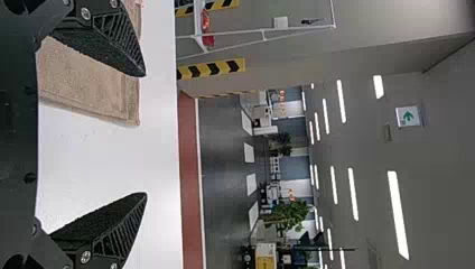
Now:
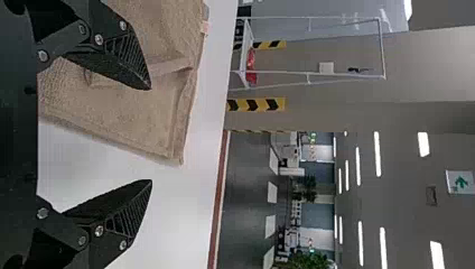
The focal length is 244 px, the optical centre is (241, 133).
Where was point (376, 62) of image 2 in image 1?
[326, 11]
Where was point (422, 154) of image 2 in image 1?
[378, 96]
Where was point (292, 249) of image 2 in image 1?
[275, 201]
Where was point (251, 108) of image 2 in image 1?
[213, 72]
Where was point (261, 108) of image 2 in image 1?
[223, 71]
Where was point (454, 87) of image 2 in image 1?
[396, 30]
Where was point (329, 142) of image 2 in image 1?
[299, 98]
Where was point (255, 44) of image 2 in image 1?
[208, 4]
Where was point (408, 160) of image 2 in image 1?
[367, 104]
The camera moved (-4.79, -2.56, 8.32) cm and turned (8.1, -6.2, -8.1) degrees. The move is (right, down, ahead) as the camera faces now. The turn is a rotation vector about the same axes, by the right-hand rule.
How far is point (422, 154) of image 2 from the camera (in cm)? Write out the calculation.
In image 1: (378, 96)
Lens distortion: small
Corrected for the turn = (378, 96) rotated by (-8.1, 6.2, 8.1) degrees = (416, 152)
Parallax in x = 416 - 422 = -6 px, too small to triangulate
Estimated depth: about 360.2 cm
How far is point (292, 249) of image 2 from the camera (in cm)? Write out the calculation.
In image 1: (275, 201)
Lens distortion: small
Corrected for the turn = (275, 201) rotated by (-8.1, 6.2, 8.1) degrees = (292, 248)
Parallax in y = 248 - 249 = -1 px, too small to triangulate
Estimated depth: about 877.3 cm
